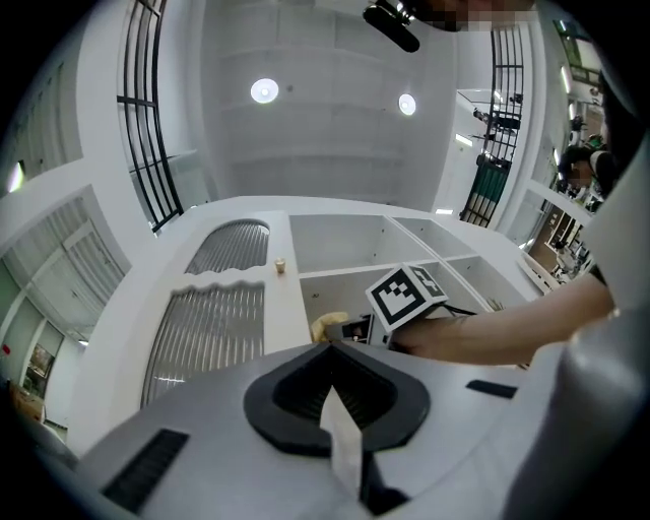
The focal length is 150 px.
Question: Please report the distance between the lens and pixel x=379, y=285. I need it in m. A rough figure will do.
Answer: 0.19

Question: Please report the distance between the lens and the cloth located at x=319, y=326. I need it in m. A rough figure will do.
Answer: 0.28

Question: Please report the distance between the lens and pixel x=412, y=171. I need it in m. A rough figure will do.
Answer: 3.40

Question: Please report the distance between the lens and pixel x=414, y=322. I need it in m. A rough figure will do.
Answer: 0.18

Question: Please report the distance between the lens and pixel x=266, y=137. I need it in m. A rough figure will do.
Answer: 2.50

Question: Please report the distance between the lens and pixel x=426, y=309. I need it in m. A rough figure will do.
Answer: 0.15

